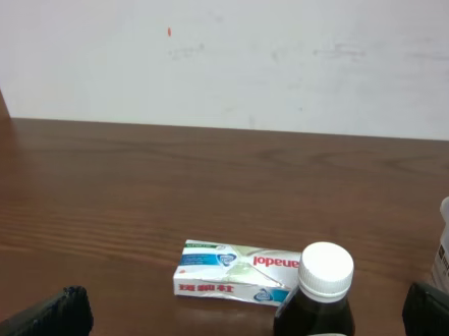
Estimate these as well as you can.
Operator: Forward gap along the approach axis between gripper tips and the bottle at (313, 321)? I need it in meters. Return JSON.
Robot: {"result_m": 0.067}
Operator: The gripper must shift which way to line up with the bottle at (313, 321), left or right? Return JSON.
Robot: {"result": "right"}
